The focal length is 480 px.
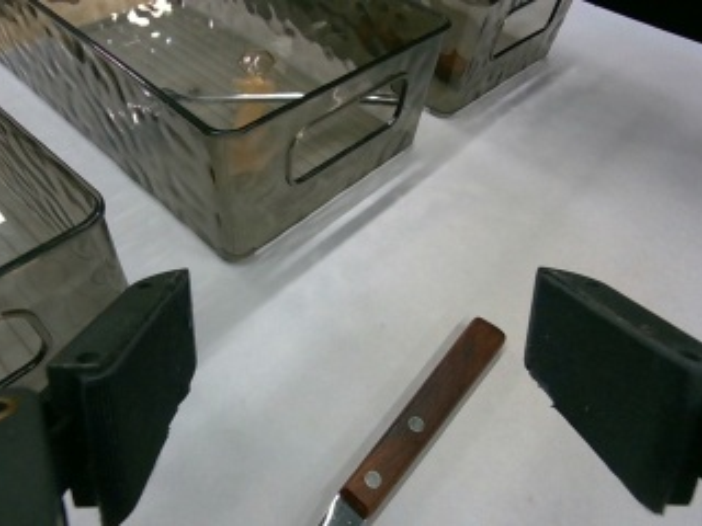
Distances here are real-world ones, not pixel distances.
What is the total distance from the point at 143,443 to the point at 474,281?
0.630ft

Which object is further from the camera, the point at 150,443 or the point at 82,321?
the point at 82,321

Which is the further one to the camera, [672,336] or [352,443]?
[352,443]

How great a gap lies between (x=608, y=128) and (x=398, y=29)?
0.175m

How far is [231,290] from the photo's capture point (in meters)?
0.217

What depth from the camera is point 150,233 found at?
0.759ft

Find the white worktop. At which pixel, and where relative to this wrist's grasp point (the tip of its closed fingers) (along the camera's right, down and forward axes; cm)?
(628,174), offset (17.2, -6.3, 19.9)

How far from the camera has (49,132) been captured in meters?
0.267

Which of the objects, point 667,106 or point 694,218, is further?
point 667,106

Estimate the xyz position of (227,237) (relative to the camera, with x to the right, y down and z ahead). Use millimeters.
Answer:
(-56, -11, 212)

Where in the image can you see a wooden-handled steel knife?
(424, 415)

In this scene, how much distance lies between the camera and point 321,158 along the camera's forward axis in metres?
0.277

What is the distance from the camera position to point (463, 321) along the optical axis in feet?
0.733

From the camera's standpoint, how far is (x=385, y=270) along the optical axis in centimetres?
23.6

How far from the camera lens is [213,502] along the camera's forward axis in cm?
16.1

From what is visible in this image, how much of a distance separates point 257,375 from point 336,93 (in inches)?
4.82

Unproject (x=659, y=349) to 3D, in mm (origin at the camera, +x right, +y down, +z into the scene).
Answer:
(44, 12, 71)

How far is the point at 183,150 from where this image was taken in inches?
7.47

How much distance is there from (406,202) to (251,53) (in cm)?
17.5
